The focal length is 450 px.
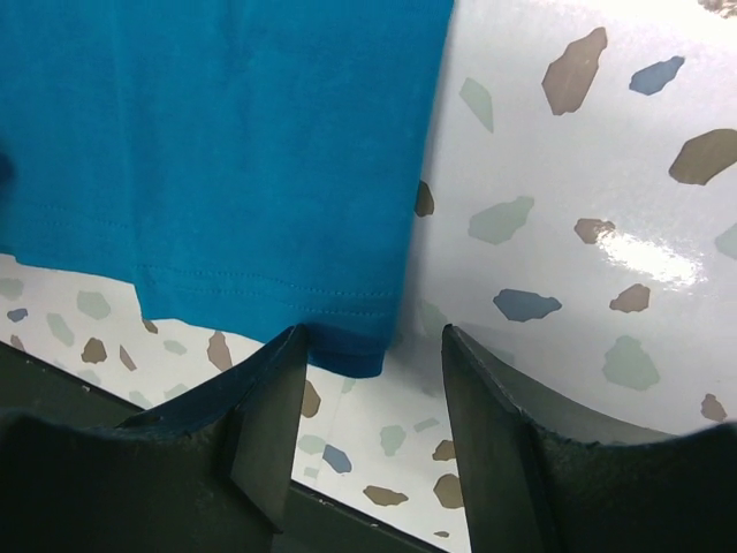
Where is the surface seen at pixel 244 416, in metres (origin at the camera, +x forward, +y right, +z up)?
(0.081, -0.024, -0.024)

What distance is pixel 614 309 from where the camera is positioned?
13.4cm

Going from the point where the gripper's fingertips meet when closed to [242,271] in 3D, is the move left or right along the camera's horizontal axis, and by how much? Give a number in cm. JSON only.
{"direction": "left", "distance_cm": 4.6}

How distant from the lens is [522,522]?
0.070 metres

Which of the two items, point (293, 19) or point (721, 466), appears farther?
point (293, 19)

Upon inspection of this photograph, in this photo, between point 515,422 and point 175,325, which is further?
point 175,325

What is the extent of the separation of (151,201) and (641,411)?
0.588ft

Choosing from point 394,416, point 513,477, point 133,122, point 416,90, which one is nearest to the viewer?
point 513,477

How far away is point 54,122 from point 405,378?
157 millimetres

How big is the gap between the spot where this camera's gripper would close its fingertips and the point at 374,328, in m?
0.003

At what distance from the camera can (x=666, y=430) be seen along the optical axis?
144 millimetres

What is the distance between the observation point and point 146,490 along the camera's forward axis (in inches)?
2.04

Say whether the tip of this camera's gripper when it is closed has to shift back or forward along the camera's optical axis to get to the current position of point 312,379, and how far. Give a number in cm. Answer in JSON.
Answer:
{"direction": "forward", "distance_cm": 3.1}

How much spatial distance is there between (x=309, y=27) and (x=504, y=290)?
0.095 meters

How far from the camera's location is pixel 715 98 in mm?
107

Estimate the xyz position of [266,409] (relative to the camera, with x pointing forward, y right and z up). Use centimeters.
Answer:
(9.7, -2.4, -2.7)

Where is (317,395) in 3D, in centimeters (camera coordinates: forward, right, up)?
(18.3, -2.4, -4.5)

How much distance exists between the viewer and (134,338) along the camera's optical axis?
203 mm

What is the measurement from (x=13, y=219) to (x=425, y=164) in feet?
0.551

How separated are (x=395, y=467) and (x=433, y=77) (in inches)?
5.73

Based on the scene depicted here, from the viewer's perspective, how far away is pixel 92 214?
0.172 metres

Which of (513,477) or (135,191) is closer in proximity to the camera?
(513,477)

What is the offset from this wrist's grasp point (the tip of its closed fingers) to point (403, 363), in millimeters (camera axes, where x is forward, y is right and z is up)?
(15, 11, -11)

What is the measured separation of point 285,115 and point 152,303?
3.66 inches

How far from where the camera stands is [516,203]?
0.430 feet

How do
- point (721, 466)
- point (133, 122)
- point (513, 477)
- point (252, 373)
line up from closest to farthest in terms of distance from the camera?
point (721, 466) → point (513, 477) → point (252, 373) → point (133, 122)

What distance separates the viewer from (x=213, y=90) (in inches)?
5.39
